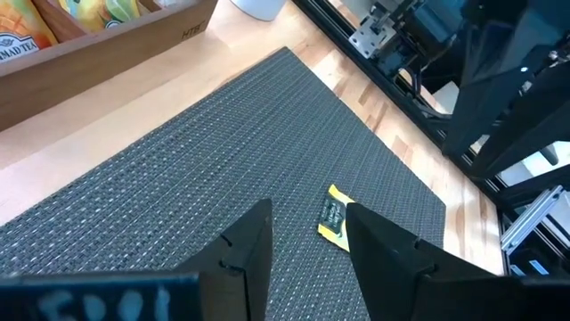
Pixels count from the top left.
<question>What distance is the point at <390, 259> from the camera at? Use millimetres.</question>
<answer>72</answer>
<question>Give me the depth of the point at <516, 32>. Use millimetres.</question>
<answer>110</answer>
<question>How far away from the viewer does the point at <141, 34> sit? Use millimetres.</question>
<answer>243</answer>
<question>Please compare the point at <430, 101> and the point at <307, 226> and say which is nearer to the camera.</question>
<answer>point at <307, 226></answer>
